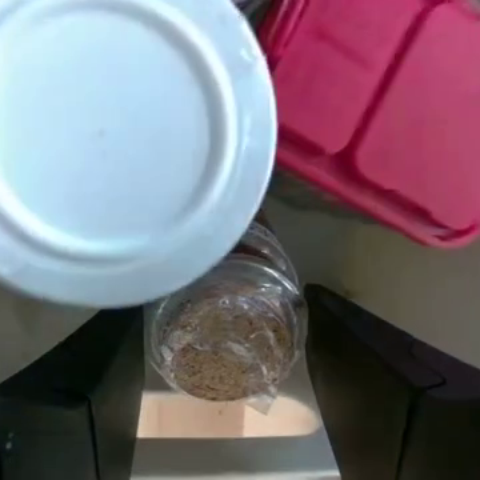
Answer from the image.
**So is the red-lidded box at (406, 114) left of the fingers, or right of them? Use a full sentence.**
The side of the gripper that the red-lidded box at (406, 114) is on is the right.

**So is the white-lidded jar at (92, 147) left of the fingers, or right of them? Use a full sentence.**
The side of the gripper that the white-lidded jar at (92, 147) is on is the left.

